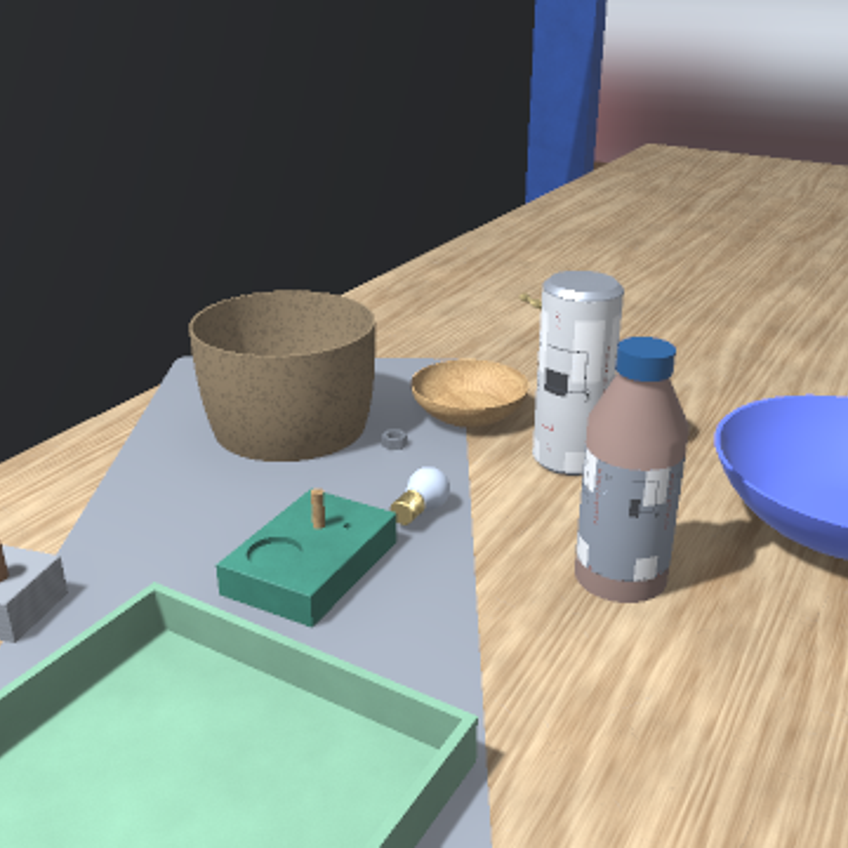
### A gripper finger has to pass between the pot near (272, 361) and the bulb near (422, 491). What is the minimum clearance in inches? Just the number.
3

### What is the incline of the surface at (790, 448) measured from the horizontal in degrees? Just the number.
44

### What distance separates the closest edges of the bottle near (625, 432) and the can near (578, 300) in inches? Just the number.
3

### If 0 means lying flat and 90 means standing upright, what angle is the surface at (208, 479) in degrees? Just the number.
0

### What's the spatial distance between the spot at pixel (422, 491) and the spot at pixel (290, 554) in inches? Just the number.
4

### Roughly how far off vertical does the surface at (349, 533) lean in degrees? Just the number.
90

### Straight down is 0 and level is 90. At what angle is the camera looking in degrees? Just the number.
63

